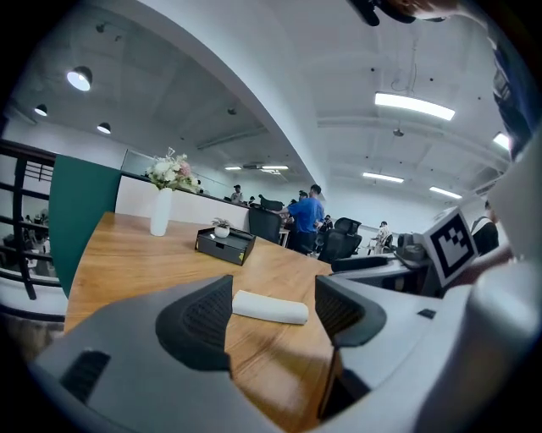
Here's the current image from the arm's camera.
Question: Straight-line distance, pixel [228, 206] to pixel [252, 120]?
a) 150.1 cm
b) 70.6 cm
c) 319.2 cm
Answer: c

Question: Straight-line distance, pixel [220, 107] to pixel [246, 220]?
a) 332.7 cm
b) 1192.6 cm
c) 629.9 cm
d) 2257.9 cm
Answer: a

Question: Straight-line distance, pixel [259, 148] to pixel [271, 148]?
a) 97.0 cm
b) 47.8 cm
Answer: b

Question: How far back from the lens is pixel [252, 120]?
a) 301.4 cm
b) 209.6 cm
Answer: a

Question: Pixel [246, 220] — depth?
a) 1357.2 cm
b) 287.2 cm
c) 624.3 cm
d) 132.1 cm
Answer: d

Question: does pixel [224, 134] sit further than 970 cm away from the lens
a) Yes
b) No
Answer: b

